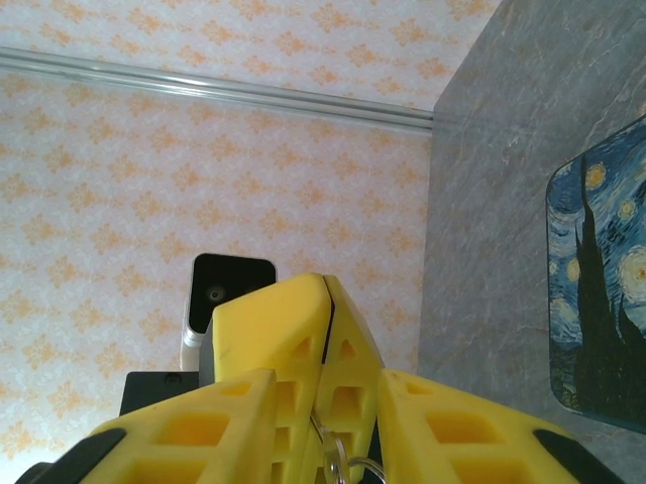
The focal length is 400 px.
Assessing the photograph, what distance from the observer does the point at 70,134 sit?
771 millimetres

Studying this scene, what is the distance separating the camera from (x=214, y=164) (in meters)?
0.780

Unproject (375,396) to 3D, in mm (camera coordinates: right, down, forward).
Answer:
(13, 43, 108)

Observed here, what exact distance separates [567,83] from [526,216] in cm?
12.3

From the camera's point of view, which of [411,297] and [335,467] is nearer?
[335,467]

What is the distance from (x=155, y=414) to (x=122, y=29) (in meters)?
0.802

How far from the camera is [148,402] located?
14.3cm

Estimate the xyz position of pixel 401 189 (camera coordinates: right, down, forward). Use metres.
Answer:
(0.150, -0.101, 0.800)

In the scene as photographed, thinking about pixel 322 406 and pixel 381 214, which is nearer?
pixel 322 406

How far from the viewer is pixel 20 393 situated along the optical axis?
2.216 ft

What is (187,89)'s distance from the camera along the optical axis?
790 mm

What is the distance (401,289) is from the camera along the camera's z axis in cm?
75.6

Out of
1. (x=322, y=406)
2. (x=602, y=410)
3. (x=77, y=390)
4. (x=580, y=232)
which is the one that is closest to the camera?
(x=322, y=406)

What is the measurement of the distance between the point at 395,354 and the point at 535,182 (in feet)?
1.481

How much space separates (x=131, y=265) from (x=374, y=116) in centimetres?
55.4

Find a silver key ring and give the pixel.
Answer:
[343,466]

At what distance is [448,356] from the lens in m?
0.530

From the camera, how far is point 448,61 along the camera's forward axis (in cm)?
65.6
